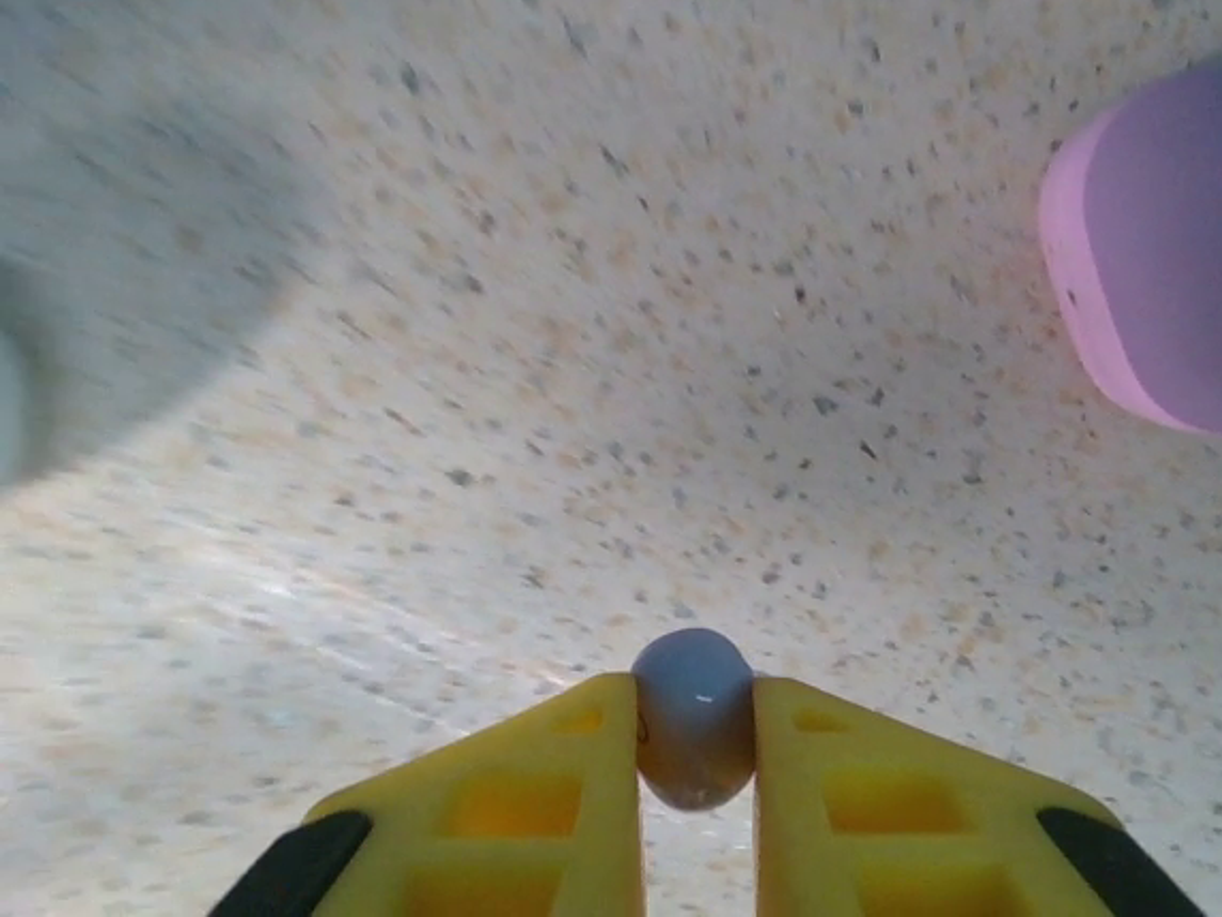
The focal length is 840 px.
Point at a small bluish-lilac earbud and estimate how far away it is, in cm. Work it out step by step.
Location: (695, 717)
Opposite edges: (688, 628), (704, 809)
Apparent span = sqrt((704 - 688)^2 + (809 - 628)^2) = 182 px
Real span: about 1.8 cm
Depth = focal length * real span / apparent span = 840 * 1.8 / 182 = 8.3 cm
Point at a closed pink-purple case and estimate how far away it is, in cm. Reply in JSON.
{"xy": [1203, 244], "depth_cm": 12.9}
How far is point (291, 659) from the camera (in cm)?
16.5
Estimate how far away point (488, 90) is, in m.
0.153
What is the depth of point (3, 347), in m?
0.155
